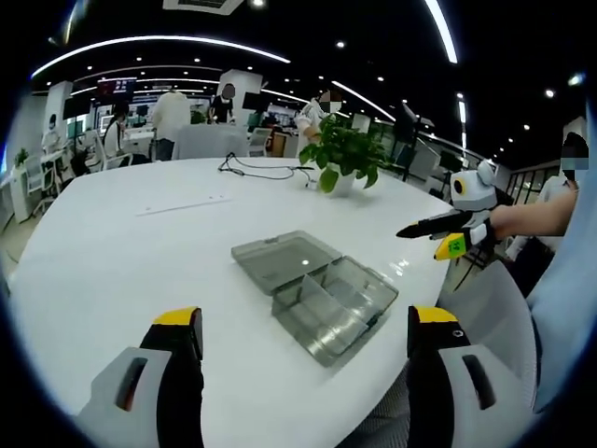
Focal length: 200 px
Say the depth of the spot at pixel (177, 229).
37.0 centimeters
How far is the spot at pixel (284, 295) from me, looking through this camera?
25.7 centimeters
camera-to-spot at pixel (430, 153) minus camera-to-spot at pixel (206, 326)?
425.7 centimeters
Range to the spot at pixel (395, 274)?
38.9 centimeters
